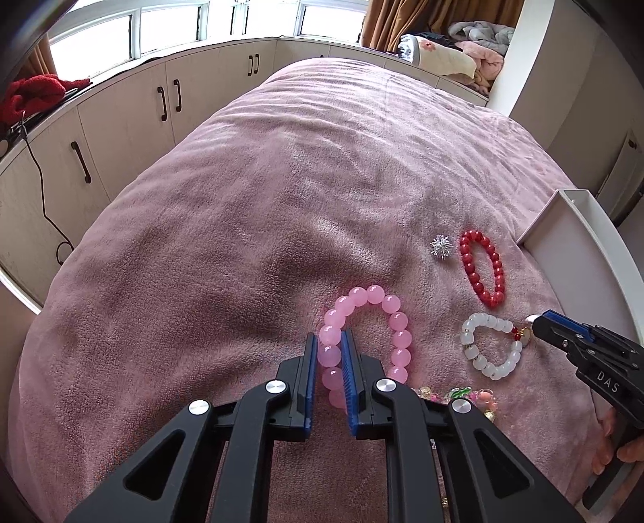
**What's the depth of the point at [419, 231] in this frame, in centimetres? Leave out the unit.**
19.1

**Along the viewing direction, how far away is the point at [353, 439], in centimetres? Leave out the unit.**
11.0

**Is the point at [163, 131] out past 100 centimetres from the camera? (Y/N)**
N

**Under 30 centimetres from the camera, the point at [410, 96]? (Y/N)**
N

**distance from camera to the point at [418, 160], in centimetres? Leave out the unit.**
25.1

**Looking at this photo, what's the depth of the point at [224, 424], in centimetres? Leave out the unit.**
6.1

